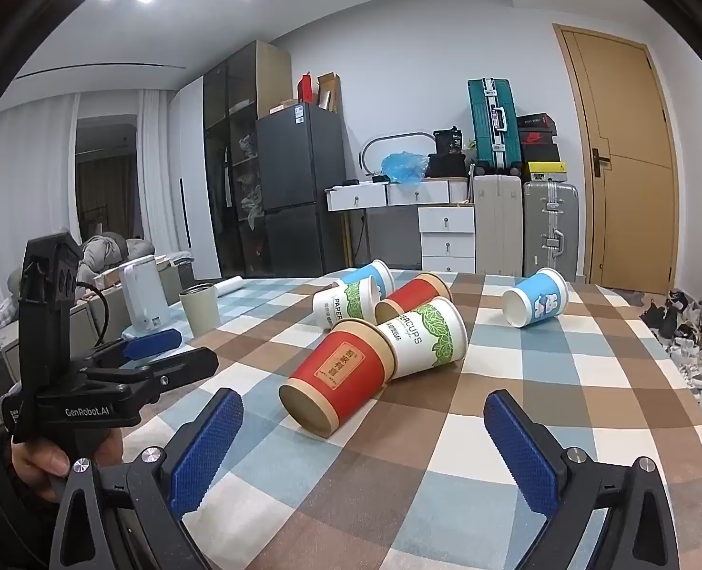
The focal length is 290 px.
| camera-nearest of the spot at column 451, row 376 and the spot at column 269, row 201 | the spot at column 451, row 376 |
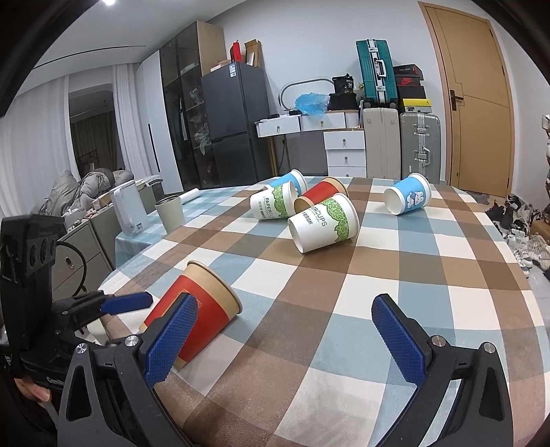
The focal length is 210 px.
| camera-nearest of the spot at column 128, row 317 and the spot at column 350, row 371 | the spot at column 350, row 371 |
